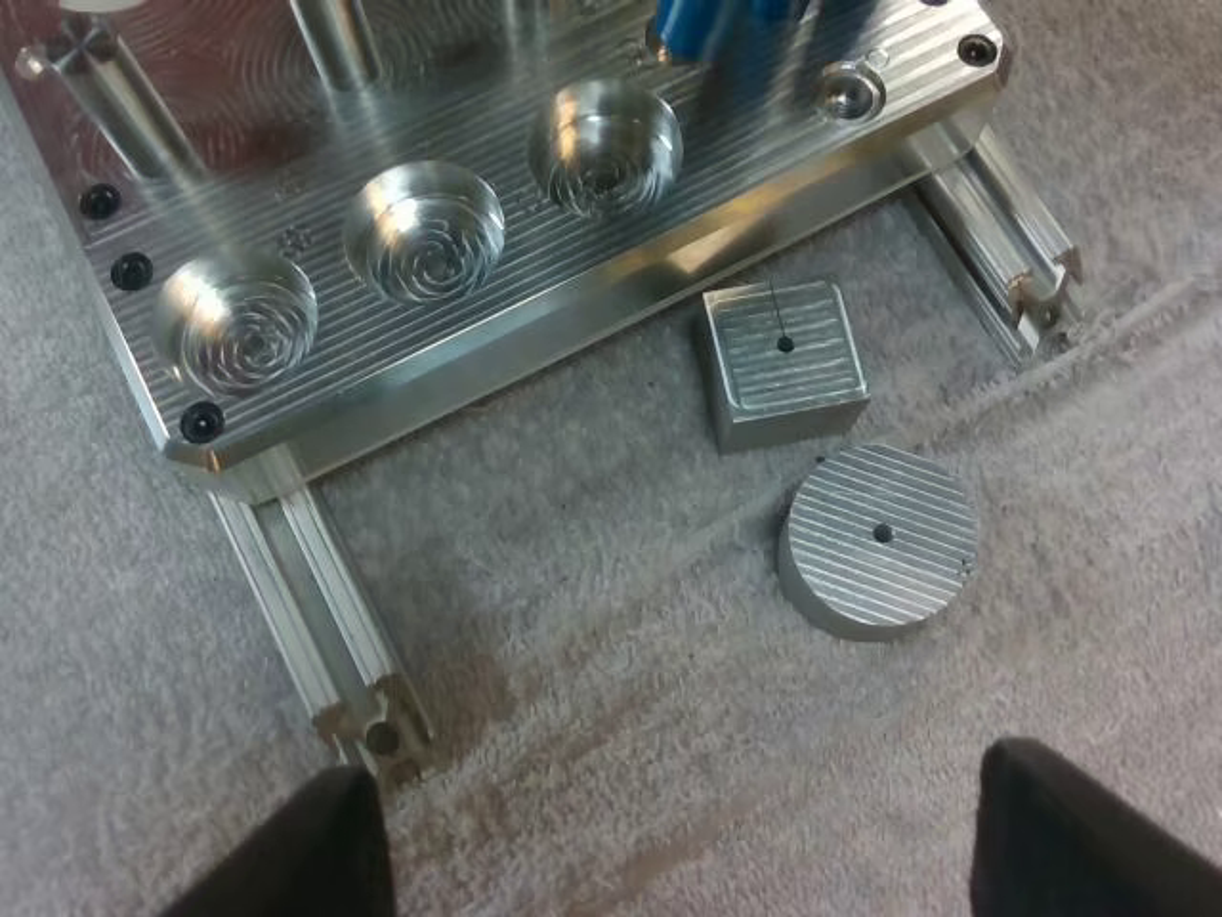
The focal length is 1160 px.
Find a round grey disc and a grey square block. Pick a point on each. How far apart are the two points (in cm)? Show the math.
Round grey disc: pixel (881, 530), depth: about 30.5 cm
Grey square block: pixel (783, 367), depth: about 31.7 cm
Offset in the image plane: about 5.0 cm
Depth offset = 31.7 - 30.5 = 1.2 cm
Total distance = sqrt(offset in the image plane^2 + depth offset^2) = sqrt(5.0^2 + 1.2^2) = 5.1 cm
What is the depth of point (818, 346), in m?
0.32
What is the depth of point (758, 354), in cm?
31.8
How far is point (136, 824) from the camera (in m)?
0.31
